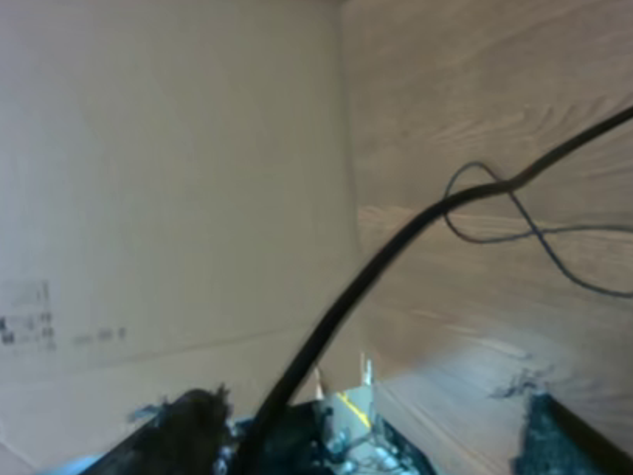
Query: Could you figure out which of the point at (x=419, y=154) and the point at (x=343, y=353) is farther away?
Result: the point at (x=343, y=353)
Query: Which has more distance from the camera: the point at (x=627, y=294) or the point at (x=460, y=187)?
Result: the point at (x=460, y=187)
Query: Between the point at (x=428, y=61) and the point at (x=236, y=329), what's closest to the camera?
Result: the point at (x=428, y=61)
